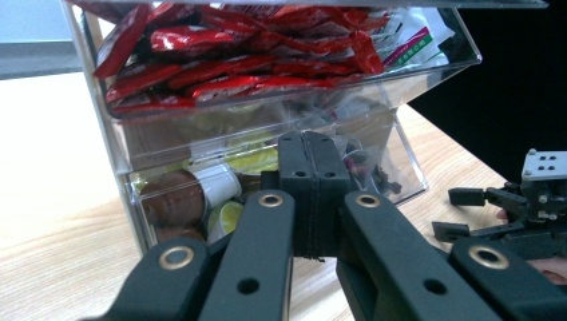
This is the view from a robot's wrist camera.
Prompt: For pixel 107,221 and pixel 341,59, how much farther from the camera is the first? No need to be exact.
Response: approximately 131mm

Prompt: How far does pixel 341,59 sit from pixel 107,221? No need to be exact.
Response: approximately 271mm

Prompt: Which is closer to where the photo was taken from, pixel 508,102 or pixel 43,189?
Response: pixel 43,189

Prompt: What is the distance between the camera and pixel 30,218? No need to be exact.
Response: approximately 274mm

